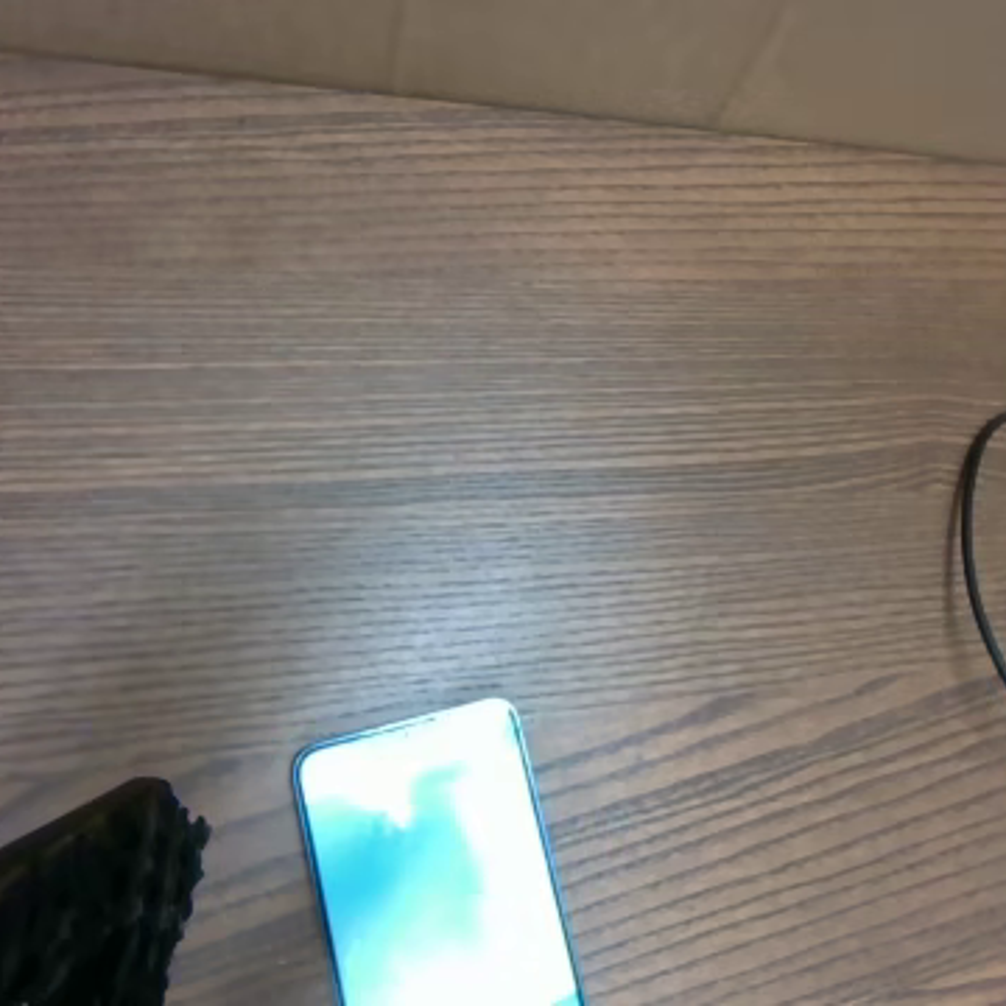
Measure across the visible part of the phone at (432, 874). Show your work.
Real span ≈ 7.5 cm
Endpoints: (319, 900), (548, 849)
Span in pixels = √((548 - 319)² + (900 - 849)²) = 235 px
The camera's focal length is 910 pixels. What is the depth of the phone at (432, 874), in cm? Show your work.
Depth = focal length · real span / span in pixels = 910 · 7.5 / 235 = 29.0 cm
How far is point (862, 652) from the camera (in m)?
0.380
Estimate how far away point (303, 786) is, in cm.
29.2
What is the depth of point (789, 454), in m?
0.393
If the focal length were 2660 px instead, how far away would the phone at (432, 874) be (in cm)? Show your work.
Depth = focal length · real span / span in pixels = 2660 · 7.5 / 235 = 84.9 cm
